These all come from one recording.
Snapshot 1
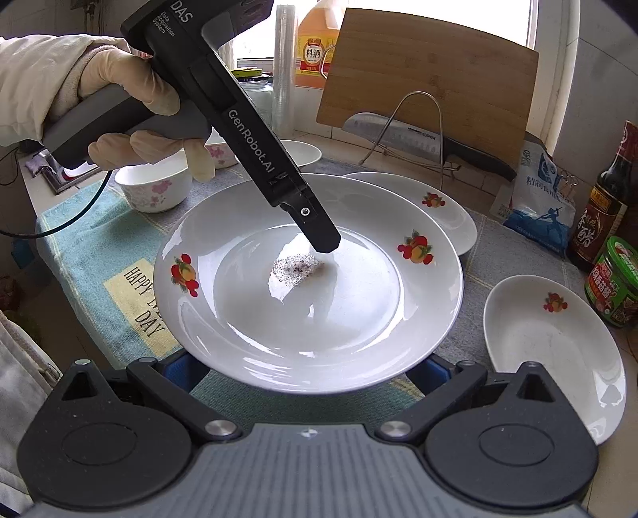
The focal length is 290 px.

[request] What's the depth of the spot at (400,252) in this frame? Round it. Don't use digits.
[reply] nineteen centimetres
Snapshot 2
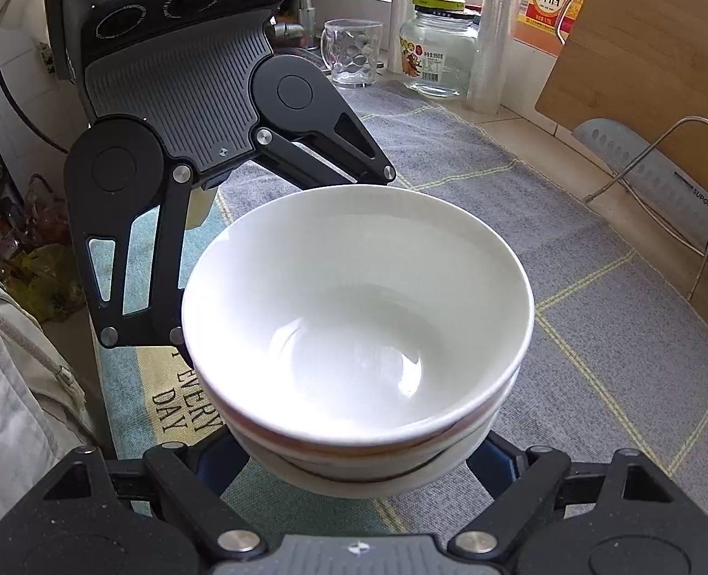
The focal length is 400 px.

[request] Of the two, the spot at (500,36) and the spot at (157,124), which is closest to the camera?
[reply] the spot at (157,124)
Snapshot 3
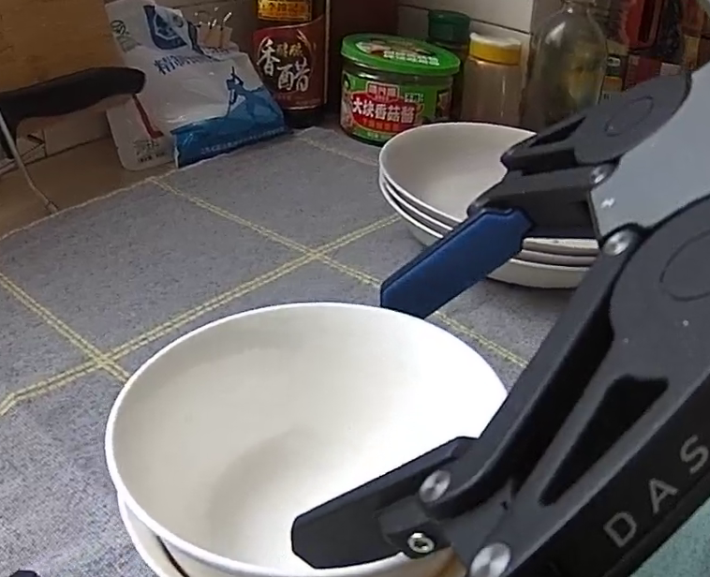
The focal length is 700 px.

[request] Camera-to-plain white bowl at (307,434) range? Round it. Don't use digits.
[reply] twenty-three centimetres
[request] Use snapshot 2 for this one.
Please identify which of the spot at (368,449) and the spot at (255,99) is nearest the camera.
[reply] the spot at (368,449)
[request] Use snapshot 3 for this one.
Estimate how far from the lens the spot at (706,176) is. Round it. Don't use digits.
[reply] thirteen centimetres
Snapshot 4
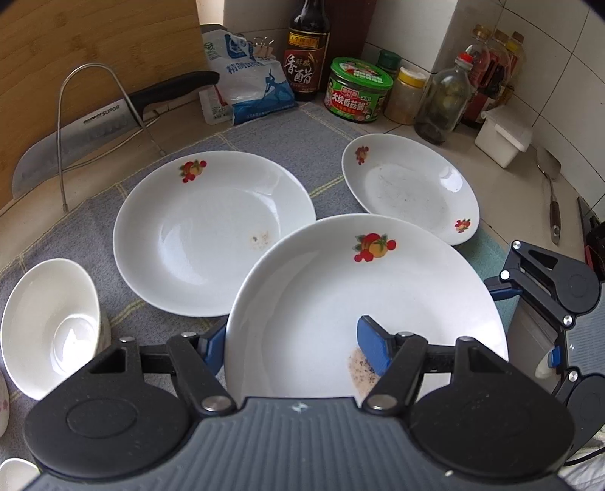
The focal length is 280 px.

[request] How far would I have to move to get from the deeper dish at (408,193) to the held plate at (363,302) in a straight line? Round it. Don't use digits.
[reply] twenty-one centimetres
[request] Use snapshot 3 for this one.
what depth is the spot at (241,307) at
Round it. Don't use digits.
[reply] thirty-seven centimetres
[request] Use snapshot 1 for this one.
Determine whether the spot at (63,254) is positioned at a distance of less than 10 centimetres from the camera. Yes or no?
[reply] no
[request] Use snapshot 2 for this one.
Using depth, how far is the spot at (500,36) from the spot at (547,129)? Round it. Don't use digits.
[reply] fourteen centimetres
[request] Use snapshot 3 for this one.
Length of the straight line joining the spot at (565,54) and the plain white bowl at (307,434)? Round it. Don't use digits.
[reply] forty-seven centimetres
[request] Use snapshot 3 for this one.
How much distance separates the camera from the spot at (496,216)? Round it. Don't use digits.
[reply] twenty-two centimetres
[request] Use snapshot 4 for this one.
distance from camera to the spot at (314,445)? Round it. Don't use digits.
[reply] five centimetres
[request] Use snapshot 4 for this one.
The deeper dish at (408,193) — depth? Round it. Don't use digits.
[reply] thirty-three centimetres
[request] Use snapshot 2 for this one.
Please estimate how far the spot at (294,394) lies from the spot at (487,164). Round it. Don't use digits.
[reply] thirty-five centimetres
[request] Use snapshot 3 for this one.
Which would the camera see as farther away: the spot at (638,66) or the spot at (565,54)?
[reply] the spot at (638,66)
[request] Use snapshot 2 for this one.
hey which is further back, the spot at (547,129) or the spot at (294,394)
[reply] the spot at (547,129)
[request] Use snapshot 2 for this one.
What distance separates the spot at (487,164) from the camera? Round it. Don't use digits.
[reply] thirty-nine centimetres
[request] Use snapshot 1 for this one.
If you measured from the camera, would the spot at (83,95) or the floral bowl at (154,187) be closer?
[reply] the spot at (83,95)
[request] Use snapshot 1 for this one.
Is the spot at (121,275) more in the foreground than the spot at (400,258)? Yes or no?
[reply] no
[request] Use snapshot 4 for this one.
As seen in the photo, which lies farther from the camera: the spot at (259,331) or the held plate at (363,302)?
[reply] the held plate at (363,302)
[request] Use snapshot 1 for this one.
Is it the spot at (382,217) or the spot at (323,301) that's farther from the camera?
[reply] the spot at (382,217)
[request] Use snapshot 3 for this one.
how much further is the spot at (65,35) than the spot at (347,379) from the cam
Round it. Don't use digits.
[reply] twenty-four centimetres
